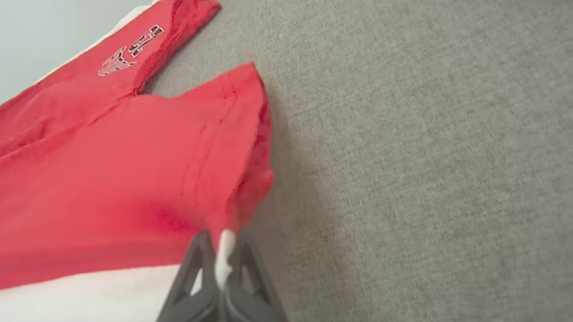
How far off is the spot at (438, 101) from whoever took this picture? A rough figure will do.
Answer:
175 mm
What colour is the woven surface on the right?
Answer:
The woven surface is grey.
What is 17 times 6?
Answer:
17 times 6 is 102.
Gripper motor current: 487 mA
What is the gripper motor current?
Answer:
487 mA
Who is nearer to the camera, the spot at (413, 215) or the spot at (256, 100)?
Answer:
the spot at (413, 215)
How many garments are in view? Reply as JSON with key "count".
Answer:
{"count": 1}
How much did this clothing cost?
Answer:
Can't tell from the photo.
